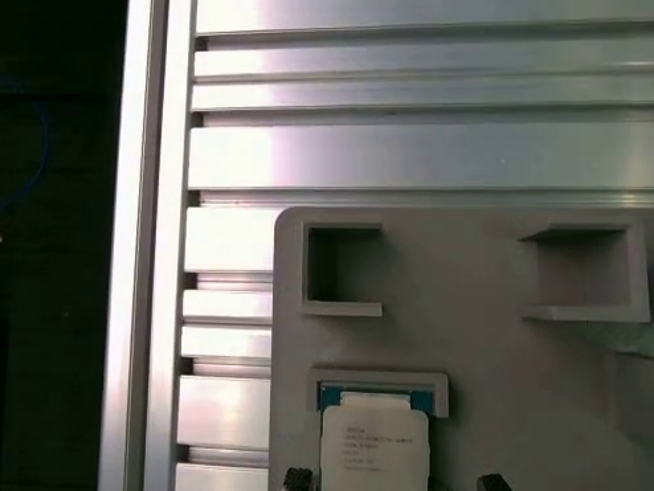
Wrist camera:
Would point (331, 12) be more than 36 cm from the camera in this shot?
No.
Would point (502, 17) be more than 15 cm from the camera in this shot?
Yes.
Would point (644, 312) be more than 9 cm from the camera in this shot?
Yes.
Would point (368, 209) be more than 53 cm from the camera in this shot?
No.
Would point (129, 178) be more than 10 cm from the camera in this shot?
Yes.
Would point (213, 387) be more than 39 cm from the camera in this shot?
No.
